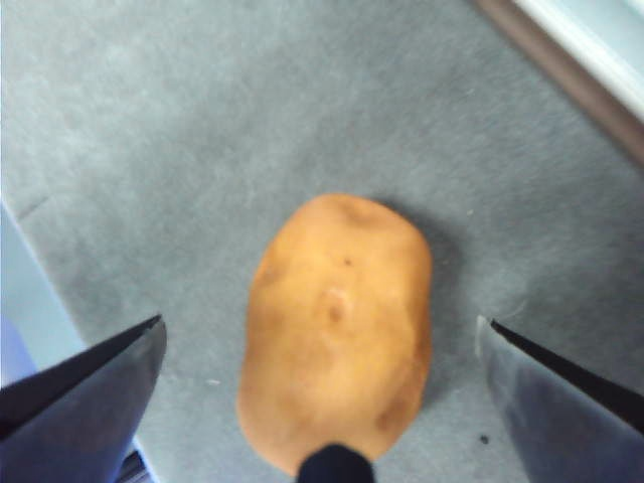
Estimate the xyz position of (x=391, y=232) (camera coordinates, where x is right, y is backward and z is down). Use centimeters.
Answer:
(1.9, -13.6, -0.2)

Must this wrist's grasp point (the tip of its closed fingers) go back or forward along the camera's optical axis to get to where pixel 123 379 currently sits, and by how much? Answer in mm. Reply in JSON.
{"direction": "back", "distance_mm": 32}

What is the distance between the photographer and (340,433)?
128 millimetres

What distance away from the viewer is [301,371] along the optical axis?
0.127 m

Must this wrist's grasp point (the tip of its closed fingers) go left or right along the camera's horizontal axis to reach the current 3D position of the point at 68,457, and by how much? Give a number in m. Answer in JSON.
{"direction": "left", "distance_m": 0.049}

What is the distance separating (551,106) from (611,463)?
0.137 metres

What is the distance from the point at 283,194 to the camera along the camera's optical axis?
192 mm

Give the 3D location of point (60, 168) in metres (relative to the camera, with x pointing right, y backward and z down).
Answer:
(-0.128, -0.216, -0.034)

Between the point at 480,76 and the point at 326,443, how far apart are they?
0.487 feet

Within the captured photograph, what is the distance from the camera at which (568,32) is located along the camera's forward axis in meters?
0.179

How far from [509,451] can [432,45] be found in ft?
0.528

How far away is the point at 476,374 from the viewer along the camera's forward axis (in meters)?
0.171

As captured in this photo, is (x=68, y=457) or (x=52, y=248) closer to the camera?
(x=68, y=457)

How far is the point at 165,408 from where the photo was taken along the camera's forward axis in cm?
19.3

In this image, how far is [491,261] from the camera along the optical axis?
0.573 ft

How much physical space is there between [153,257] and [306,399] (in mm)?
109

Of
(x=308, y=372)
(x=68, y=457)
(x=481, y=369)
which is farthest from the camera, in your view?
(x=481, y=369)

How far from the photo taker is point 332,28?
0.198 metres

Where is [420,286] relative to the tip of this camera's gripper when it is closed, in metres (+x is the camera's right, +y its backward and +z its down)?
(0.027, 0.000, -0.012)

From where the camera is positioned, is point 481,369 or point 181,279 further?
point 181,279

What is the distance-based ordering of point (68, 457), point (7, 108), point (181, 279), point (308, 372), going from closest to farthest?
point (68, 457), point (308, 372), point (181, 279), point (7, 108)

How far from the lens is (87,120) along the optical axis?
0.711 feet

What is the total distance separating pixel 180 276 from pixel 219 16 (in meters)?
0.120

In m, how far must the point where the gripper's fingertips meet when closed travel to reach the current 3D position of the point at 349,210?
0.037

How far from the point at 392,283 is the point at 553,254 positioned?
78 mm

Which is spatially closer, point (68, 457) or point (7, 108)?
point (68, 457)

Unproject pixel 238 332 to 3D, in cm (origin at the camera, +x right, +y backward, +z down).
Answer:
(-3.8, -19.0, 3.9)
